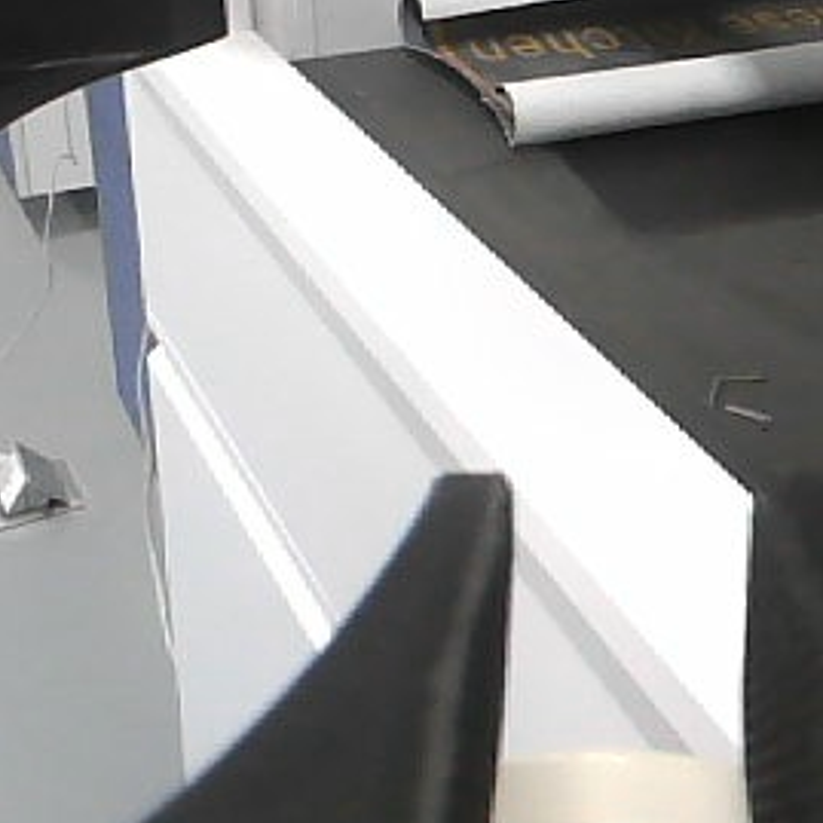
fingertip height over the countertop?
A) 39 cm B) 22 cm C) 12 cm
B) 22 cm
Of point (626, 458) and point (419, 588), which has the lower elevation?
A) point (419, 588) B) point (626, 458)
B) point (626, 458)
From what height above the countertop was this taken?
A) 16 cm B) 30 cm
B) 30 cm
